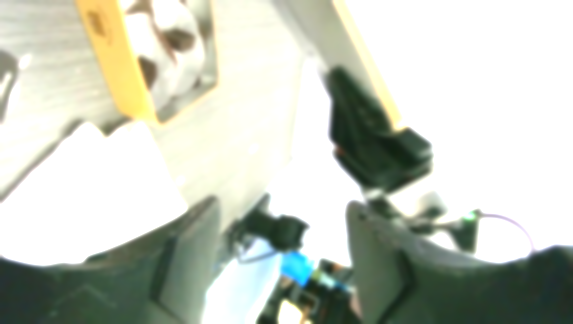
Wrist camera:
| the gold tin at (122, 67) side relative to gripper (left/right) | left |
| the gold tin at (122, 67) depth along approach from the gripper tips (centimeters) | 14.5 |
